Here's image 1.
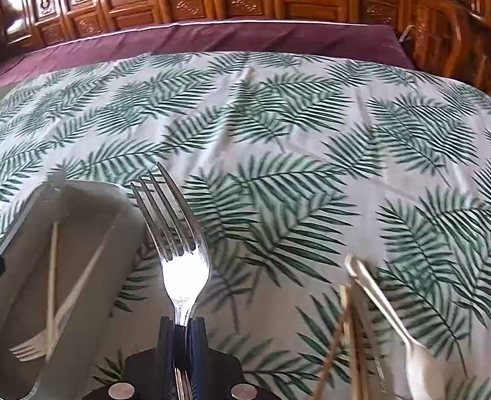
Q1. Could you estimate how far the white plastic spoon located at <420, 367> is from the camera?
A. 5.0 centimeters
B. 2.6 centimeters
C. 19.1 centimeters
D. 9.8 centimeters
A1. C. 19.1 centimeters

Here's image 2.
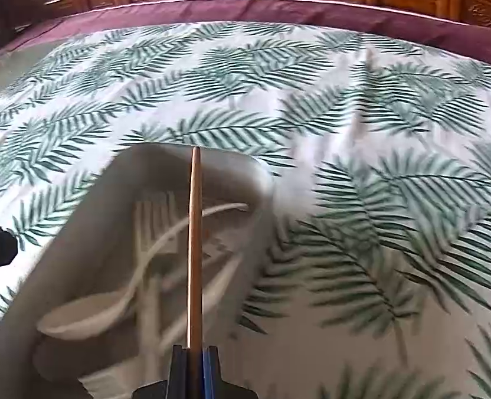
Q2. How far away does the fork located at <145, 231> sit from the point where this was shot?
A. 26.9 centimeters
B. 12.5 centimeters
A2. A. 26.9 centimeters

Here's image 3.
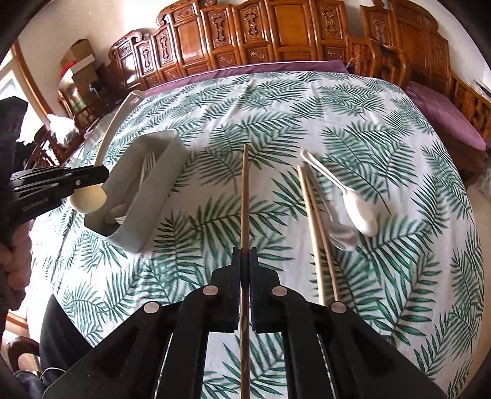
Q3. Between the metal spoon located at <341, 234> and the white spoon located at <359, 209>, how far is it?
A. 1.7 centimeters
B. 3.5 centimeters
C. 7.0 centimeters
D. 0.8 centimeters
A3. B. 3.5 centimeters

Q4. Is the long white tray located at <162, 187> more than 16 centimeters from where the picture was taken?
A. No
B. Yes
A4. B. Yes

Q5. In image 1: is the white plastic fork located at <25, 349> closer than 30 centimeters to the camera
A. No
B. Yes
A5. B. Yes

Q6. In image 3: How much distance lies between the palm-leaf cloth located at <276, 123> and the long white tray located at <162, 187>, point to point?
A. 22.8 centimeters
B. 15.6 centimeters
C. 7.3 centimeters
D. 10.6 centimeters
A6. A. 22.8 centimeters

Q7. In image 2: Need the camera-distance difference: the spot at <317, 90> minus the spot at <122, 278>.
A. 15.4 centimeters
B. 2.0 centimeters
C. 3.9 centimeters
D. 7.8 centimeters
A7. A. 15.4 centimeters

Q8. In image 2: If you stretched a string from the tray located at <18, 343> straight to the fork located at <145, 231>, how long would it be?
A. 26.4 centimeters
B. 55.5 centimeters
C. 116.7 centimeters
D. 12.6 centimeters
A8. D. 12.6 centimeters

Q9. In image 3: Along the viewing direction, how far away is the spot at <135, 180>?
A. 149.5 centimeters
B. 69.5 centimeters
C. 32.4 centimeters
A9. C. 32.4 centimeters

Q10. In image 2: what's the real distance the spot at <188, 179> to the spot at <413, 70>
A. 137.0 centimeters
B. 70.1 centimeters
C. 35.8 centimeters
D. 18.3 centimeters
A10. C. 35.8 centimeters

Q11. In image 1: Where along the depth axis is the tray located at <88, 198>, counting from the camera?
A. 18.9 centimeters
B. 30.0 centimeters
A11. B. 30.0 centimeters

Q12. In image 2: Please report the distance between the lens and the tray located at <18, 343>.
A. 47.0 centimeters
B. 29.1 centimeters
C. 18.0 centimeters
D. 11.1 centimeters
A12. C. 18.0 centimeters

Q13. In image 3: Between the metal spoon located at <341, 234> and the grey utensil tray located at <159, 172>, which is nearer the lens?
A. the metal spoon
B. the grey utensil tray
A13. A. the metal spoon

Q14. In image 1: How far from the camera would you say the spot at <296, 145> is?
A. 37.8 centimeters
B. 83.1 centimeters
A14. A. 37.8 centimeters

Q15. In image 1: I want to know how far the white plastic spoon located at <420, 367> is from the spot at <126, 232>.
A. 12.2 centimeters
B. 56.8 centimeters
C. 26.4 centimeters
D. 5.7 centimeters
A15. C. 26.4 centimeters

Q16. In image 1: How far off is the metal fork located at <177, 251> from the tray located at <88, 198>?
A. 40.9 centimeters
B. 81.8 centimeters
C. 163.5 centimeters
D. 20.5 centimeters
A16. D. 20.5 centimeters

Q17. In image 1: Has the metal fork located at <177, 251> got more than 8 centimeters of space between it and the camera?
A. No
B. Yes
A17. B. Yes

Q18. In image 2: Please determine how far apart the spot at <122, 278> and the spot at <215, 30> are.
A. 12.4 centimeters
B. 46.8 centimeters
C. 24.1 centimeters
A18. B. 46.8 centimeters

